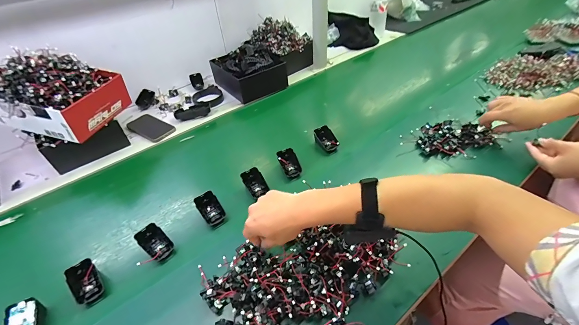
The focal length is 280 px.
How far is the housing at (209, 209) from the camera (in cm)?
57.9
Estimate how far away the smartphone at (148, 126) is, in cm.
84.2
